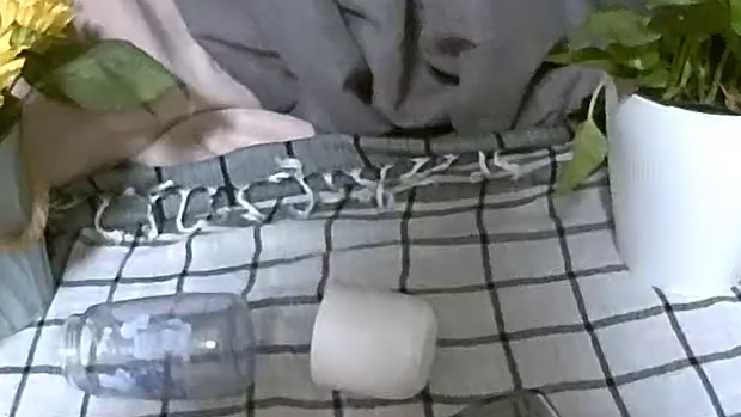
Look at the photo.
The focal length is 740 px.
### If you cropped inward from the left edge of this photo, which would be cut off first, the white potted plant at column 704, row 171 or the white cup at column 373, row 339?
the white cup

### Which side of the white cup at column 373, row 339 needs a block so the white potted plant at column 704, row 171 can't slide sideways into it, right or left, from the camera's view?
right

